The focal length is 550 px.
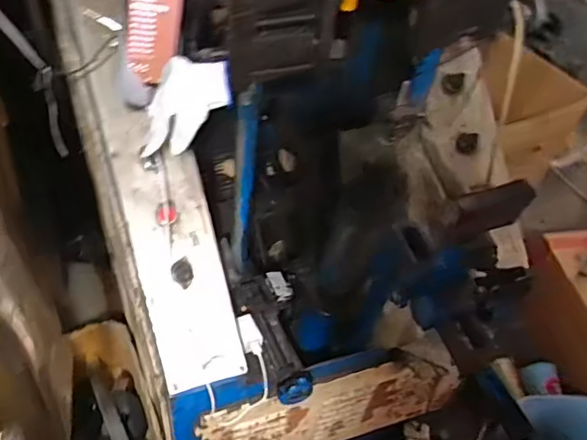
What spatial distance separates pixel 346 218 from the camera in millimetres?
915

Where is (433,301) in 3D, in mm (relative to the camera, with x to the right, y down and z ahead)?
(155, 96, 664)

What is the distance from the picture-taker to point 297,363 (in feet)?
3.007

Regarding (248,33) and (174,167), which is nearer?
(248,33)

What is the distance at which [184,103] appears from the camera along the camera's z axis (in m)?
0.652

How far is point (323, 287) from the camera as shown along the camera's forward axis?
38.36 inches

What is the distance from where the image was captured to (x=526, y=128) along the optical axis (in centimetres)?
132.3

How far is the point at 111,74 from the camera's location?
815 millimetres

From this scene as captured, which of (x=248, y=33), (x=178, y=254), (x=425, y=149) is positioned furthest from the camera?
(x=425, y=149)

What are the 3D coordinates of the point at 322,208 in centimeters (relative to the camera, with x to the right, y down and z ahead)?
(4.2, -1.6, 95.4)

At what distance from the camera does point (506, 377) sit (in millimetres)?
1593

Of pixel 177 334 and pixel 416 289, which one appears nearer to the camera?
pixel 416 289

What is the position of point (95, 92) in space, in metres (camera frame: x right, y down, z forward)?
(-0.300, -0.192, 0.824)

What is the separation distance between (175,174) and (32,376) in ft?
1.256

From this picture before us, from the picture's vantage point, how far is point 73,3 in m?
0.834

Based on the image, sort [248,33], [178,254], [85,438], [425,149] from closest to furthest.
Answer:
[248,33] < [178,254] < [425,149] < [85,438]

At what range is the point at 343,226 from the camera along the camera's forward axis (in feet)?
3.008

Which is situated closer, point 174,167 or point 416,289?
point 416,289

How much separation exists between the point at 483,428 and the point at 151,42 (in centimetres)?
114.1

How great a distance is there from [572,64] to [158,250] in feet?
7.666

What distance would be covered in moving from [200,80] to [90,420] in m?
0.821

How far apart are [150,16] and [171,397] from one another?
54.3cm

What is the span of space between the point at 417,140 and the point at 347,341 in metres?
0.353
